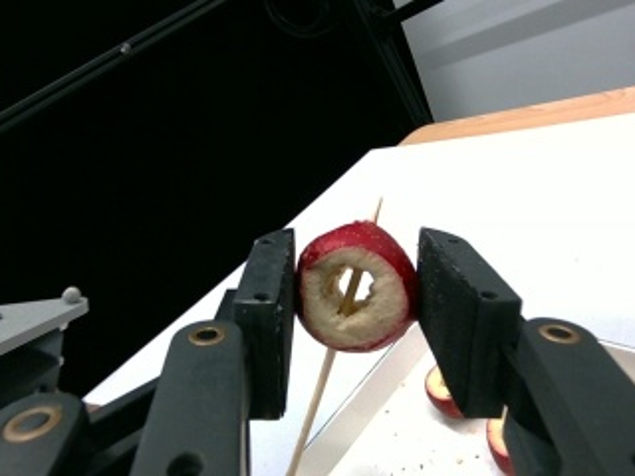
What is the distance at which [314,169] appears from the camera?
4.362ft

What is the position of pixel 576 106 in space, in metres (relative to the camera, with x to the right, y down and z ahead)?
(0.267, -0.136, 0.440)

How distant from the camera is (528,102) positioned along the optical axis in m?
1.419

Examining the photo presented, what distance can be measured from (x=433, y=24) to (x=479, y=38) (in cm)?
17.9

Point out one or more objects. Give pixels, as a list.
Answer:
- cored red fruit (358,288)

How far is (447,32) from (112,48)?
108.4 centimetres

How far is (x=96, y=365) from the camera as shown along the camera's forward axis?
1129mm

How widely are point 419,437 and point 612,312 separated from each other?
11.5cm

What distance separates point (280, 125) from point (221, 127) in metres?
0.176

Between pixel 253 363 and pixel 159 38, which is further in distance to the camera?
pixel 159 38

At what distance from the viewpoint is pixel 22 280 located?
3.408 feet

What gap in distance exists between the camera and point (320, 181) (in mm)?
1345

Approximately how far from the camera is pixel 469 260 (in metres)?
0.082

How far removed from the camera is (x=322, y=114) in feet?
4.312

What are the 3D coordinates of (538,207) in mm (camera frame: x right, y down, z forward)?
(164, -23, 317)

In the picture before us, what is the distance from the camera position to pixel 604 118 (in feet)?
1.190

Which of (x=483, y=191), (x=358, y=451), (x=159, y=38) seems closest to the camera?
(x=358, y=451)

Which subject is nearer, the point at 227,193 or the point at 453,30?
the point at 227,193
